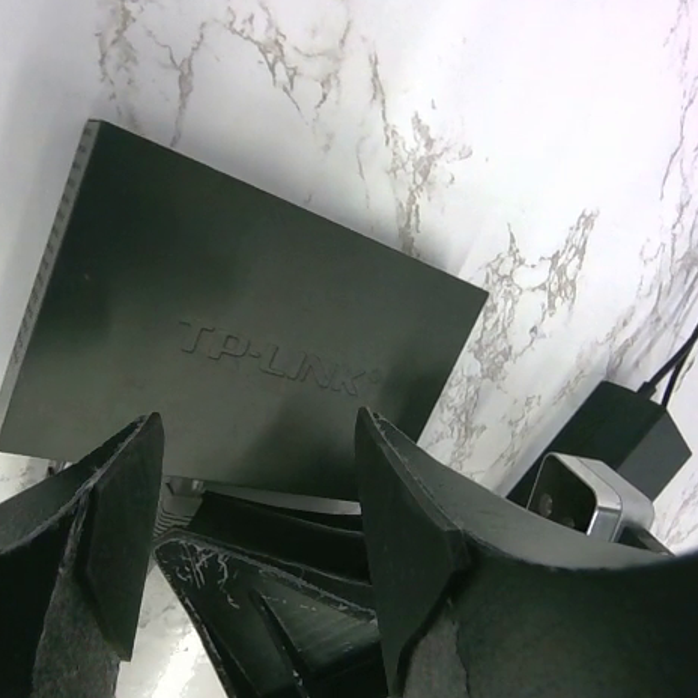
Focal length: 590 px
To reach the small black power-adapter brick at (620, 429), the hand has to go right.
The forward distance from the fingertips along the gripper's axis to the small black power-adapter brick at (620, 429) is 0.084 m.
